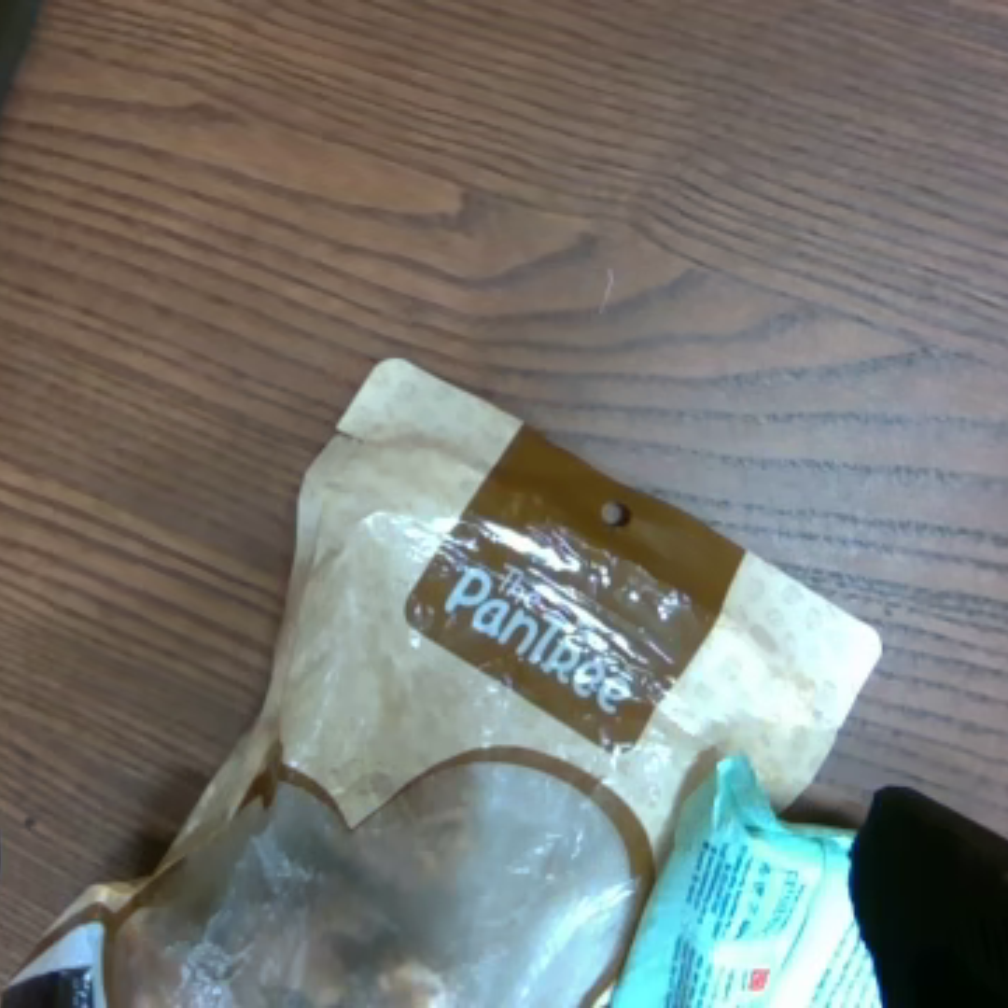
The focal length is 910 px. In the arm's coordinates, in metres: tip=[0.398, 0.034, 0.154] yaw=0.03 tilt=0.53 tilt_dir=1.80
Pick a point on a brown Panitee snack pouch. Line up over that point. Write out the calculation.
Brown Panitee snack pouch: at (544, 648)
Where the gripper would land: (473, 670)
Gap right in the picture ~ 0.018 m
Gap up in the picture ~ 0.005 m
Picture right, in the arm's axes = (cos(yaw), sin(yaw)) = (cos(0.03), sin(0.03)) = (1.000, 0.030)
Picture up, in the arm's axes = (-sin(yaw), cos(yaw)) = (-0.030, 1.000)
Move = gap right * picture right + gap up * picture up = 0.018 * (1.000, 0.030) + 0.005 * (-0.030, 1.000) = (0.018, 0.006) m
New position = tip + move = (0.398, 0.034) + (0.018, 0.006) = (0.416, 0.040) m
Distance to move = sqrt(0.018**2 + 0.006**2) = 0.019 m
Lined up before the move (within 0.02 m)? 0.019 < 0.02, so yes
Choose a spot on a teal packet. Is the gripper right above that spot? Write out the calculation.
Teal packet: at (751, 942)
Where the gripper would land: (473, 670)
Gap right in the picture ~ 0.066 m
Gap up in the picture ~ -0.062 m
Picture right, in the arm's axes = (cos(yaw), sin(yaw)) = (cos(0.03), sin(0.03)) = (1.000, 0.030)
Picture up, in the arm's axes = (-sin(yaw), cos(yaw)) = (-0.030, 1.000)
Move = gap right * picture right + gap up * picture up = 0.066 * (1.000, 0.030) + (-0.062) * (-0.030, 1.000) = (0.068, -0.060) m
New position = tip + move = (0.398, 0.034) + (0.068, -0.060) = (0.466, -0.026) m
Distance to move = sqrt(0.068**2 + (-0.060)**2) = 0.091 m
Lined up (within 0.02 m)? 0.091 >= 0.02, so no
